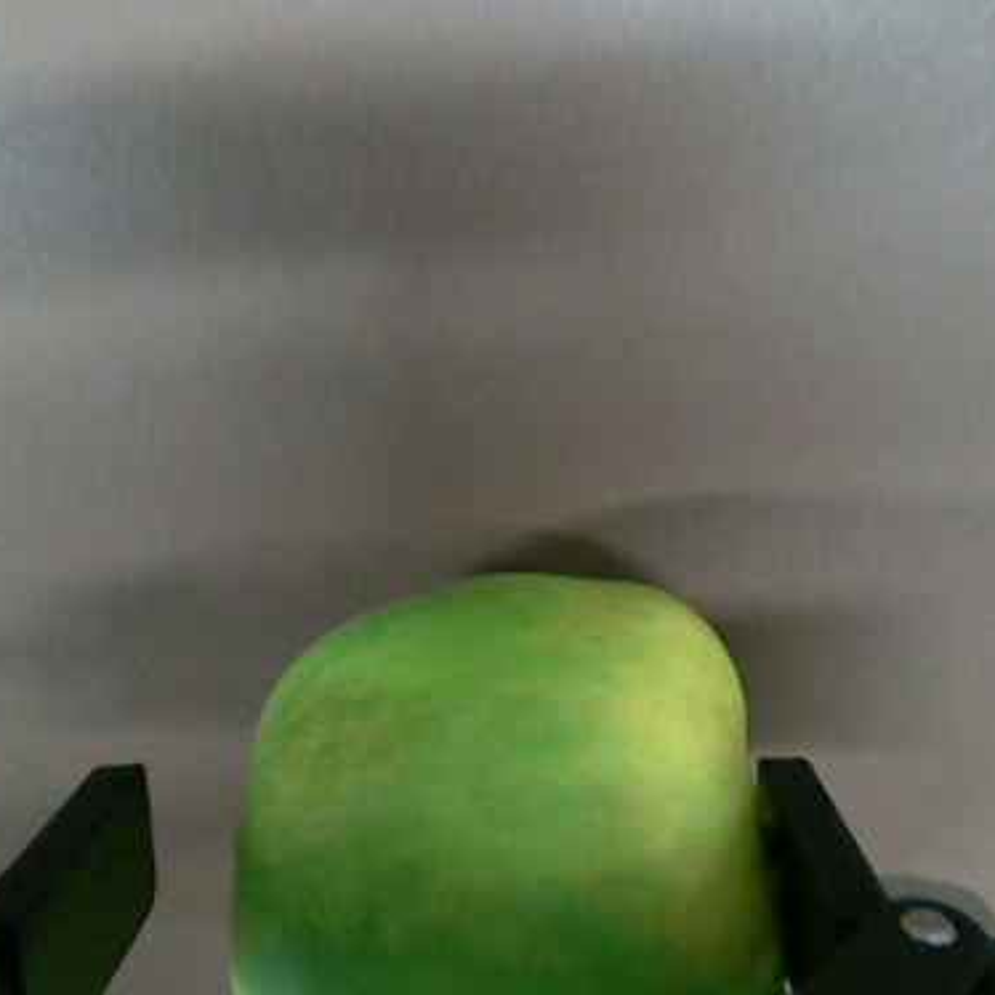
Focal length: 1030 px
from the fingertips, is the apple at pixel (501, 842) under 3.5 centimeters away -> No.
